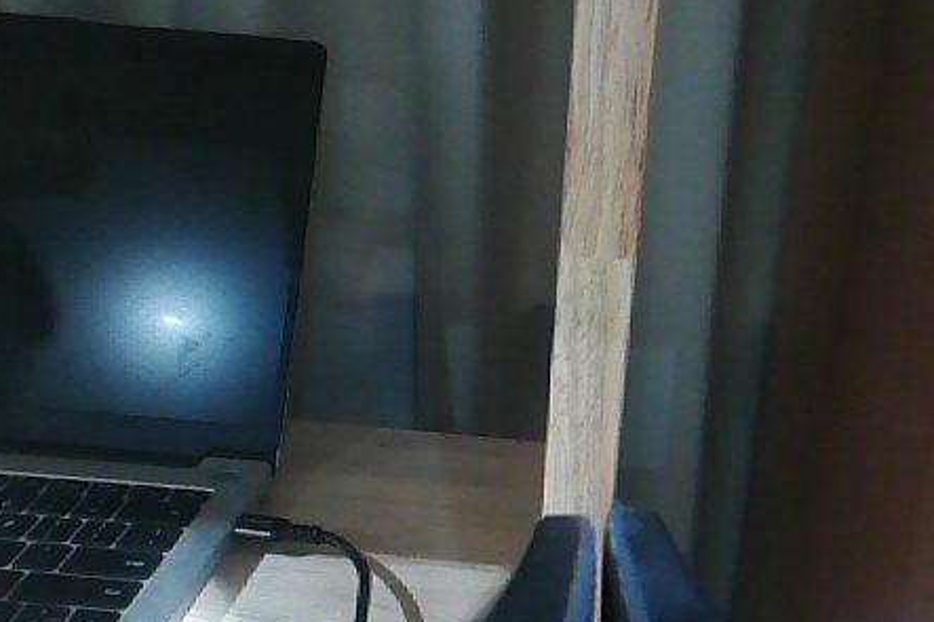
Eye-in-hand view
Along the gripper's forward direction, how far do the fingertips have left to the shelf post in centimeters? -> ~12.7 cm.
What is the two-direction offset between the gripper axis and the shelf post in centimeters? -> Right: 0.5 cm, up: 1.9 cm.
